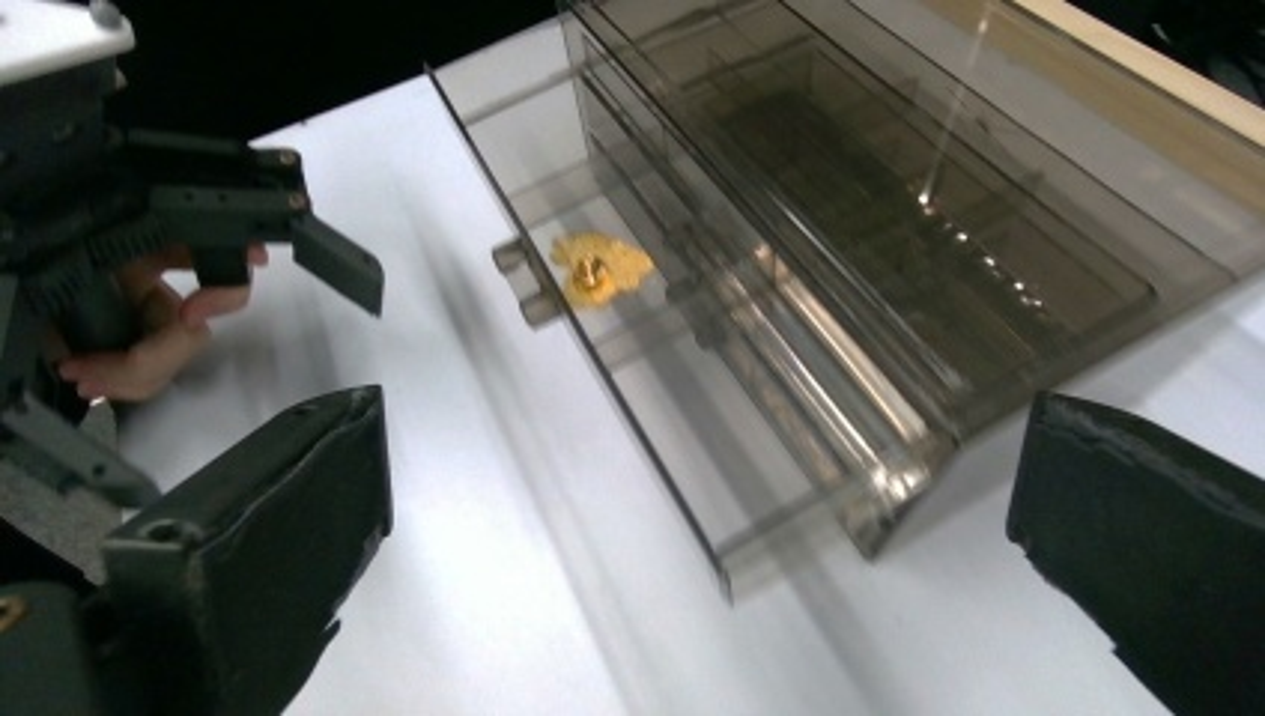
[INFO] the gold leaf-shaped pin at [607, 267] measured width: 2.7 centimeters.
